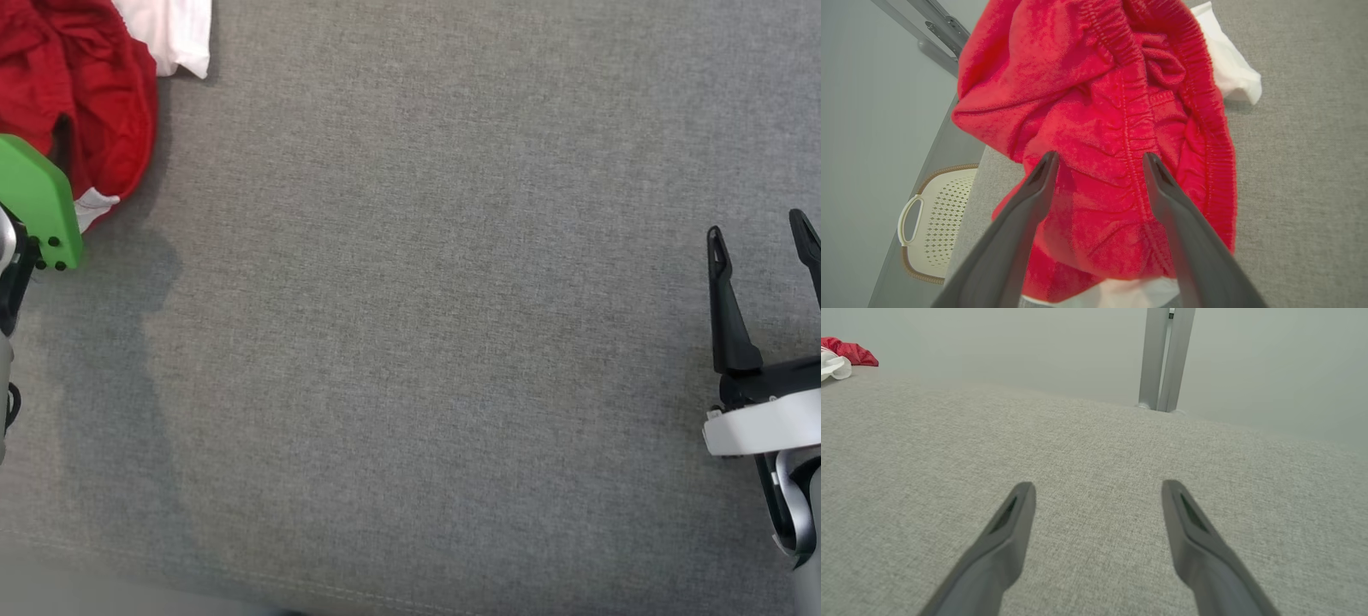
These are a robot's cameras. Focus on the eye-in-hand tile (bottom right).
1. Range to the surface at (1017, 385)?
715mm from the camera.
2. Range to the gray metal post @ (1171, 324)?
545mm from the camera.
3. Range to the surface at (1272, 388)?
533mm from the camera.
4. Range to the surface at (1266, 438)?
275mm from the camera.
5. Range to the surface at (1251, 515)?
183mm from the camera.
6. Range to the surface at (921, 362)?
776mm from the camera.
